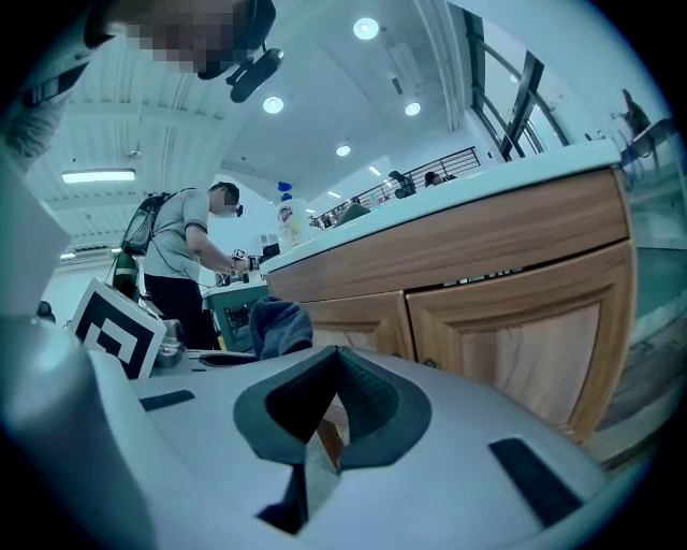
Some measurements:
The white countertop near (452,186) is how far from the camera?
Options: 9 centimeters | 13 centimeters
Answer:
13 centimeters
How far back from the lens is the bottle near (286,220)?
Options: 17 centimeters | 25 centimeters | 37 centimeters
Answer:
37 centimeters
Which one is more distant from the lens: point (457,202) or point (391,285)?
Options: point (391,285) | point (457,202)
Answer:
point (391,285)
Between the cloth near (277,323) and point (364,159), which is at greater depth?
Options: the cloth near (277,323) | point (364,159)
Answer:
point (364,159)
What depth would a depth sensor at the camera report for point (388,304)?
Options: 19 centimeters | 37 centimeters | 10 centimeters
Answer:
19 centimeters
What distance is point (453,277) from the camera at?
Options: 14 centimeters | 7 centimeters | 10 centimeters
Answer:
14 centimeters
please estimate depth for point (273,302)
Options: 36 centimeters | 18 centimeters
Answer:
18 centimeters
